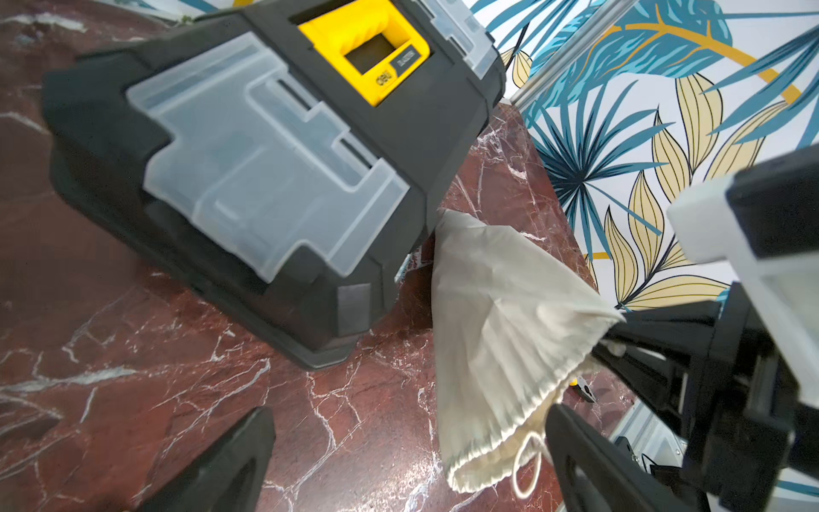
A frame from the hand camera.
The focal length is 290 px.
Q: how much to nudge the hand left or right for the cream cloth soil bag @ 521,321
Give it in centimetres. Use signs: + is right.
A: 8.8
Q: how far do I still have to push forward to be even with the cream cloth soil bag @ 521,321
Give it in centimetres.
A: 11.6
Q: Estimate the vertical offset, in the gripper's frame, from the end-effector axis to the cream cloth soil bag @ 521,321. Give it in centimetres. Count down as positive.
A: 5.7
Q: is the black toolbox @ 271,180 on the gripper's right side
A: No.
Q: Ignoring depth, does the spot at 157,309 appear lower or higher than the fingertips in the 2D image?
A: Higher.
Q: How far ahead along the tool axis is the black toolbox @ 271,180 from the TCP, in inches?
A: 3.5
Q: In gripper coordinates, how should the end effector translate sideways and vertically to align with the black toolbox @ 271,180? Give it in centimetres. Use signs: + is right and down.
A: -7.2, -5.3
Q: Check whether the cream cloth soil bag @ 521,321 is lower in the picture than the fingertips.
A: No.
